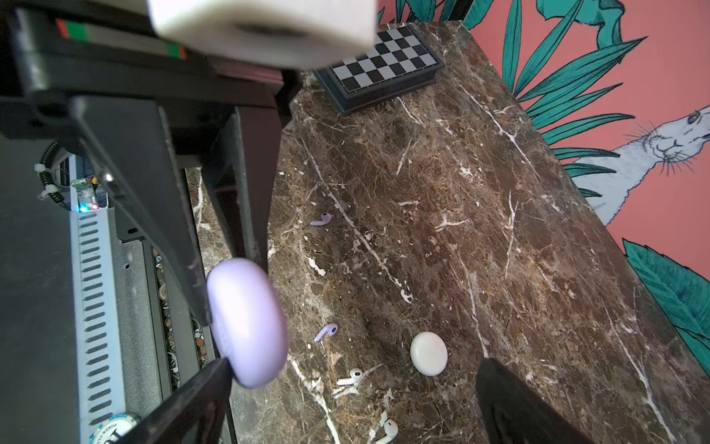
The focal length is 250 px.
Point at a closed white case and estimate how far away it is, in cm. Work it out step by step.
Pixel: (429, 352)
Edges: (412, 362), (445, 345)
Size in the image = sqrt((445 - 412)**2 + (362 - 345)**2) = 37 px
True size ~ 5.1 cm
Depth = focal length * true size / size in the image = 250 * 5.1 / 37 = 34.5 cm
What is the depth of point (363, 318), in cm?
34.2
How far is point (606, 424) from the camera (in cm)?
35.8
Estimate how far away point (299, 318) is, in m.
0.33
